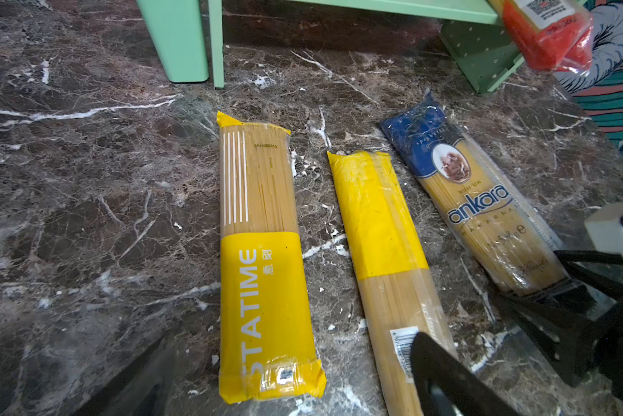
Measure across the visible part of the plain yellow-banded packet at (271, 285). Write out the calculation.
True size ≈ 25.3 cm
Edges: (271, 124), (272, 398)
Size in the image = √((272 - 271)² + (398 - 124)²) = 274 px
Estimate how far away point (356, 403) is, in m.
0.213
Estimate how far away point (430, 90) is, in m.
0.443
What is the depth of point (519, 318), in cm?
25.4
